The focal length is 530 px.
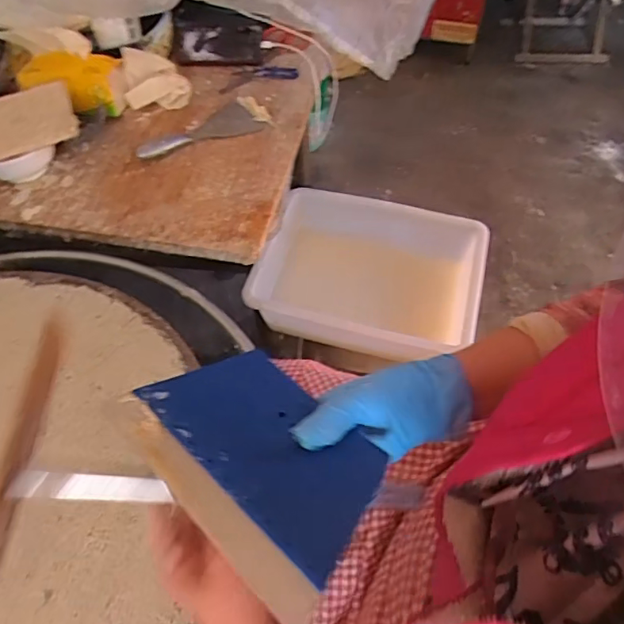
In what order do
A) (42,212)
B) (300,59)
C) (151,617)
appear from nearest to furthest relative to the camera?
(151,617), (42,212), (300,59)

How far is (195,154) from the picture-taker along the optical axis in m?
0.829

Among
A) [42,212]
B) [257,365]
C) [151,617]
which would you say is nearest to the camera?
[257,365]

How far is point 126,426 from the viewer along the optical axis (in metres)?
0.361

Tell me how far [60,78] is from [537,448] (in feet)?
2.969

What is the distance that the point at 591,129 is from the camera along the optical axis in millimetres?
1618

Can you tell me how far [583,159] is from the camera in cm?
155.6

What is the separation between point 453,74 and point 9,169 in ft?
4.942

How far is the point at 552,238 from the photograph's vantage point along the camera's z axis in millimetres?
1432

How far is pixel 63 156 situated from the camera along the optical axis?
2.744 ft

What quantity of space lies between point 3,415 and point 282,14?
2.525 feet

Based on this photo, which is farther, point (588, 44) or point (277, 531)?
point (588, 44)

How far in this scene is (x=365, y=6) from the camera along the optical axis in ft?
3.079

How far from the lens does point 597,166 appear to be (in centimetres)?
154.7

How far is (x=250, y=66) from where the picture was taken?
0.958 m

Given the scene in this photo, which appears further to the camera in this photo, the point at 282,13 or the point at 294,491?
the point at 282,13

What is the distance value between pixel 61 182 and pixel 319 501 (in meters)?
0.688

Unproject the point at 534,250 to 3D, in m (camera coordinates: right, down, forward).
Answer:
(0.590, -0.167, 1.409)

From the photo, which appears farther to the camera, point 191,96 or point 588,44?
point 588,44

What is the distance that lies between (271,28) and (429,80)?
0.992m

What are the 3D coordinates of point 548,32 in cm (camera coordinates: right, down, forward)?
(84.3, -100.2, 186.7)

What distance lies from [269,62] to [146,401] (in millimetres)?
793

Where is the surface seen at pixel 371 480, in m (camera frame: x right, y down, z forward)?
(0.038, 0.109, 0.347)
